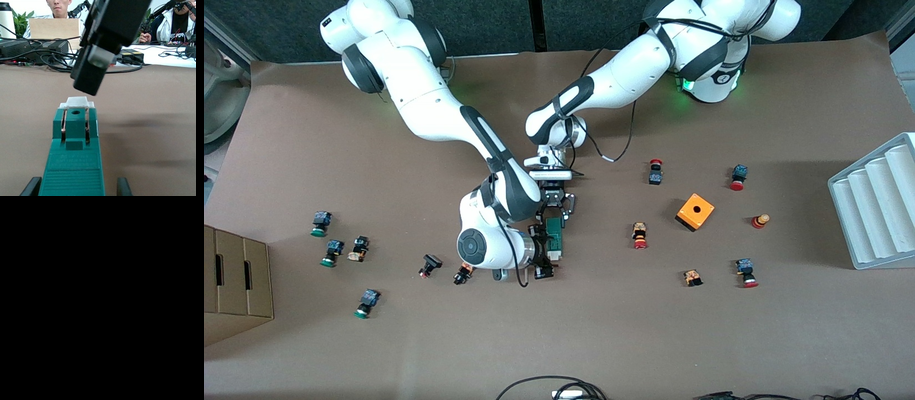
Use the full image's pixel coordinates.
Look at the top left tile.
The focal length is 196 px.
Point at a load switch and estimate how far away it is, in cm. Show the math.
Position in the image: (74, 171)
Edge pixels: (45, 166), (101, 160)
Span in the image = √((101 - 45)² + (166 - 160)²) = 56 px
True span ≈ 4.3 cm
Depth = focal length × true span / span in the image = 196 × 4.3 / 56 = 15.0 cm
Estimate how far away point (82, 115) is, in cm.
18.5
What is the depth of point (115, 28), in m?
0.141
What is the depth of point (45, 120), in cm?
28.5
